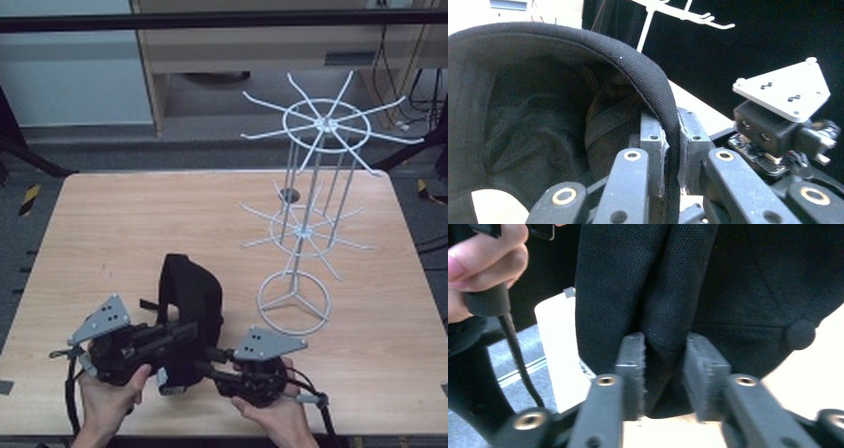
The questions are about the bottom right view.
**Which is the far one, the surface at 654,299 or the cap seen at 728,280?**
The cap seen at 728,280

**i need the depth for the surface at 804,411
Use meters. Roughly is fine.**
0.16 m

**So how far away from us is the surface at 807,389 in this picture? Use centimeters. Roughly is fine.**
17 cm

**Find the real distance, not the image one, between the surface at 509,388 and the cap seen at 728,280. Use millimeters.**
1306 mm

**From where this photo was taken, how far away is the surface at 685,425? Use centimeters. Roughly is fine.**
17 cm

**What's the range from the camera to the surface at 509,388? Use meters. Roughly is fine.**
1.11 m

